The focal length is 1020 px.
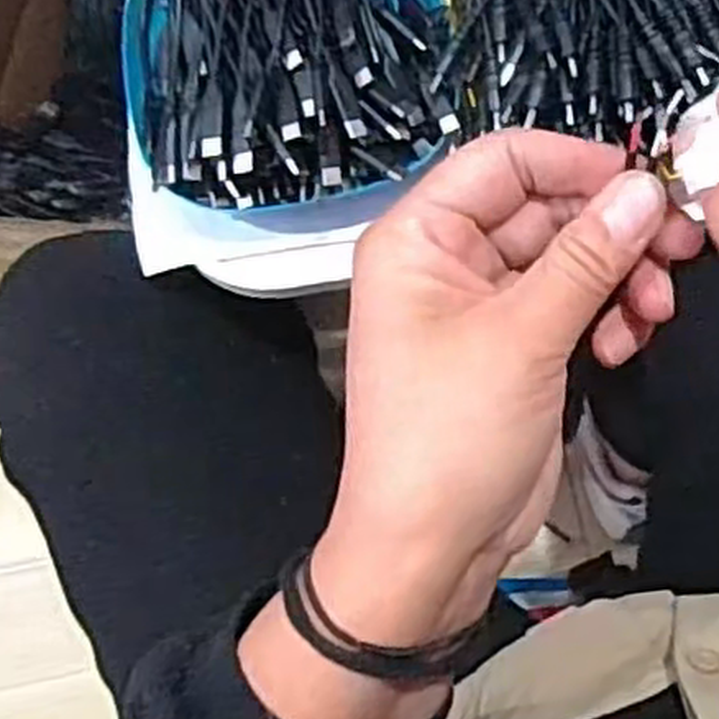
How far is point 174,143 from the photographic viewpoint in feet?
1.34

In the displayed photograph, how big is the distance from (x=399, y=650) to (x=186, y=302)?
28.1cm

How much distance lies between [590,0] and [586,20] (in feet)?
0.04

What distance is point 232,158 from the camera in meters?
0.40

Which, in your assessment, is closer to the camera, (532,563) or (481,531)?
(481,531)

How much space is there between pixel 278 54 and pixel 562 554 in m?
0.62

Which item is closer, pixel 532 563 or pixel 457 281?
pixel 457 281

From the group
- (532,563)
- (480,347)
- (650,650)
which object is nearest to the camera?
(480,347)

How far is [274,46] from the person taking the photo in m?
0.40

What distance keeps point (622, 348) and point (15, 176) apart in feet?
2.29

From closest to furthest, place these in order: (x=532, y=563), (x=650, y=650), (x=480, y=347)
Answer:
(x=480, y=347) → (x=650, y=650) → (x=532, y=563)

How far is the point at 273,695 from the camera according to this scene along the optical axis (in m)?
0.28

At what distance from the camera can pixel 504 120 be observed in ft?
1.29

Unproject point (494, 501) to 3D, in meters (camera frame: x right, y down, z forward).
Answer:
(0.034, 0.035, 0.254)

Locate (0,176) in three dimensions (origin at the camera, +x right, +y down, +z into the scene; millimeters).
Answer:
(-288, -151, 859)

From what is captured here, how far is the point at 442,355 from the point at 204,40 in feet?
0.73

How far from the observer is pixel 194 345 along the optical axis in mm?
515

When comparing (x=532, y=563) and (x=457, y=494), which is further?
(x=532, y=563)

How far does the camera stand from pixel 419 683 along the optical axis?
0.29m

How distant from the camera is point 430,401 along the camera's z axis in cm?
25.0

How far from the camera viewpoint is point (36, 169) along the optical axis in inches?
34.36

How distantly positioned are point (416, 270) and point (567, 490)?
68.6cm

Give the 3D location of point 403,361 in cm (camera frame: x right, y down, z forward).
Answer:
(1.1, 0.0, 25.4)
